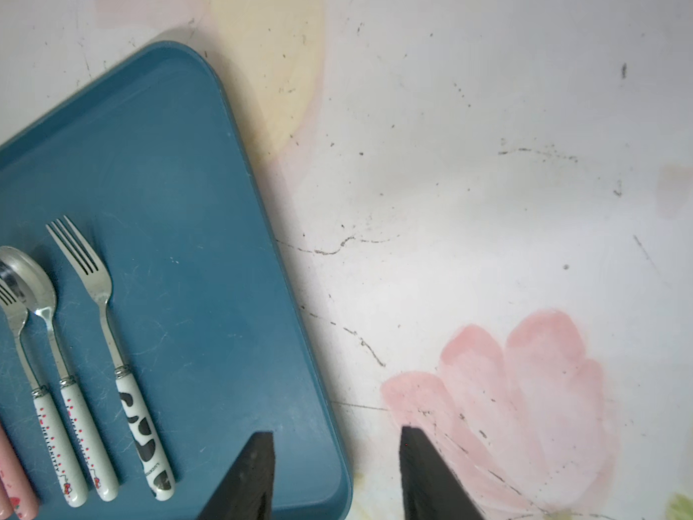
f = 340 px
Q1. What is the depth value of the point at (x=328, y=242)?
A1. 18.0 cm

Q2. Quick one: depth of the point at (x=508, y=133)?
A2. 15.2 cm

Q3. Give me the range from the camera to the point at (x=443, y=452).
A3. 18.3 cm

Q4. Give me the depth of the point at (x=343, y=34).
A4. 16.1 cm

